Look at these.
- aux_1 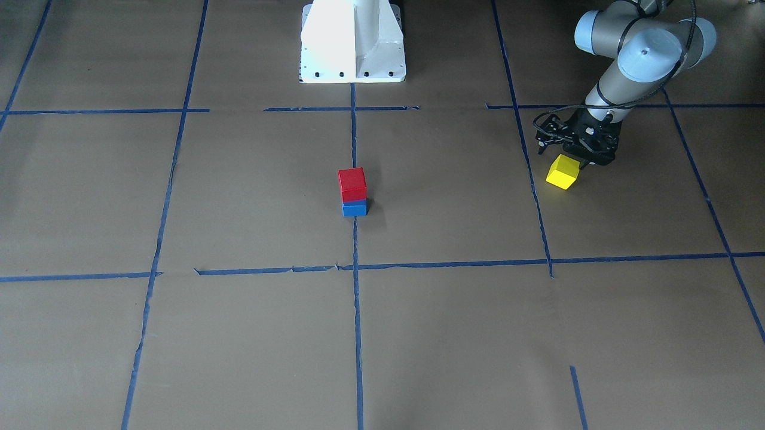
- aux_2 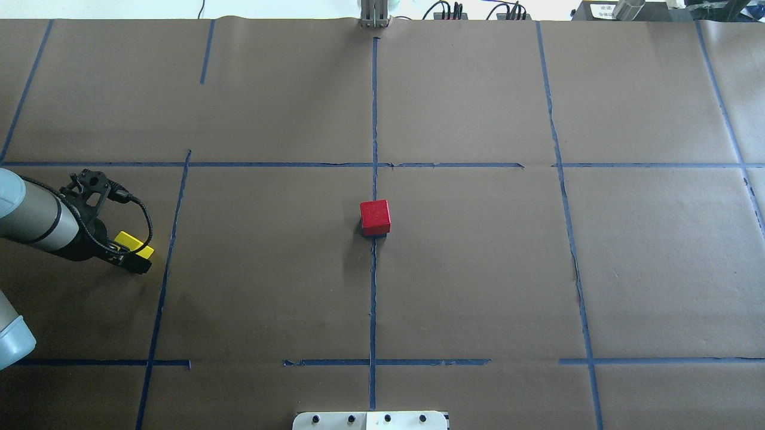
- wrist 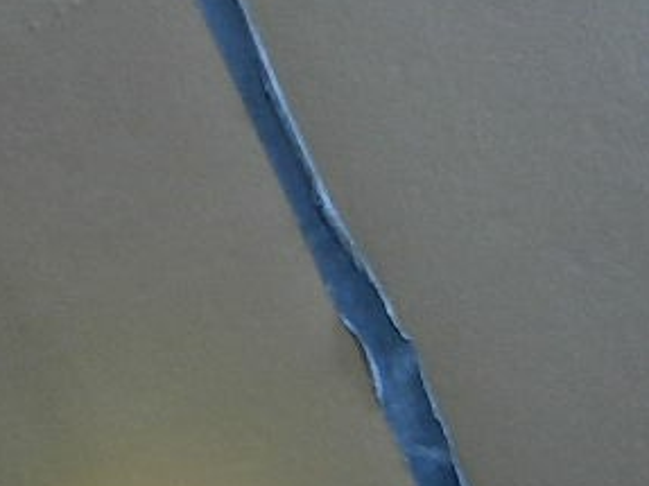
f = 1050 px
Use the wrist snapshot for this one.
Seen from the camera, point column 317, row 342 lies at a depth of 7 inches.
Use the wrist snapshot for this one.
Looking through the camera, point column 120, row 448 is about 7 inches away.
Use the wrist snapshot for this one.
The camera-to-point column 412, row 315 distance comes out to 8 inches.
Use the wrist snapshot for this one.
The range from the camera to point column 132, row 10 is 7 inches.
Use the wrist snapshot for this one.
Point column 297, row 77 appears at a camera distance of 8 inches.
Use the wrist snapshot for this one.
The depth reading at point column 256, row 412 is 7 inches.
